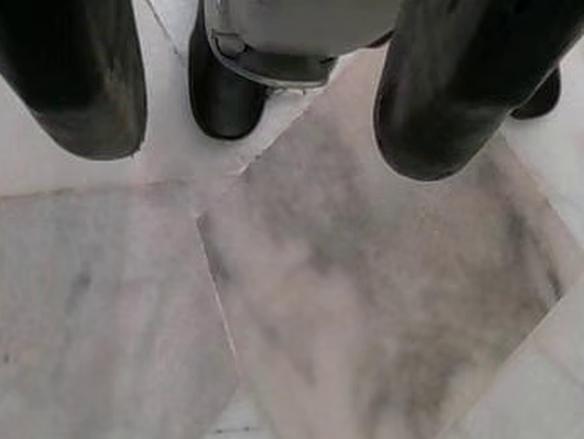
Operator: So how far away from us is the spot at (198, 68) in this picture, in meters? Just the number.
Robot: 0.597
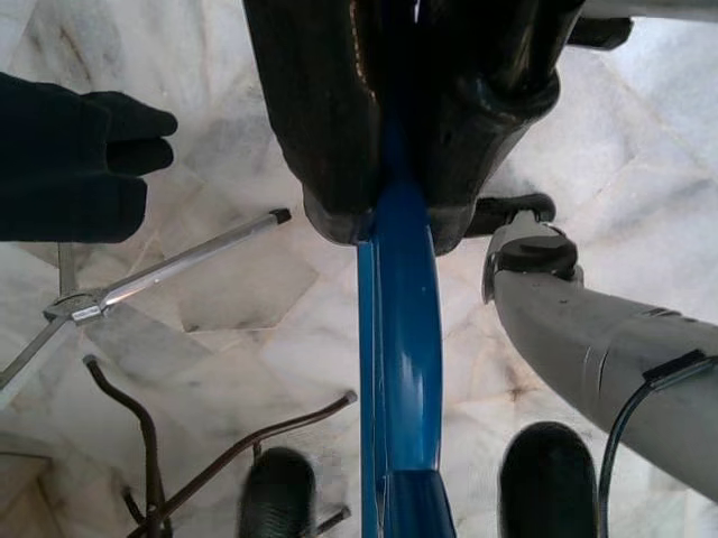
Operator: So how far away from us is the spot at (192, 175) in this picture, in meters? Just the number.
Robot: 0.807
